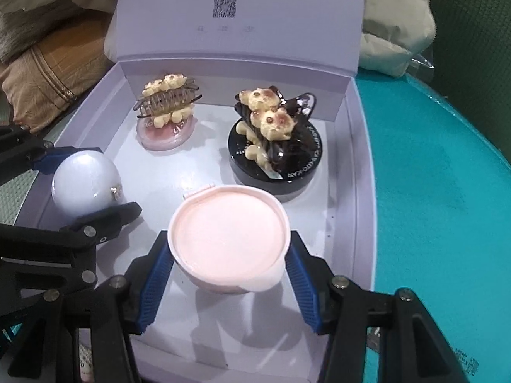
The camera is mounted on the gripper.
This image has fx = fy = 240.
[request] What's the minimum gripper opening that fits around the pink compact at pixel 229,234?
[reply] It's about 57 mm across.
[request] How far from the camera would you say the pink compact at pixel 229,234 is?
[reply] Close to 111 mm.
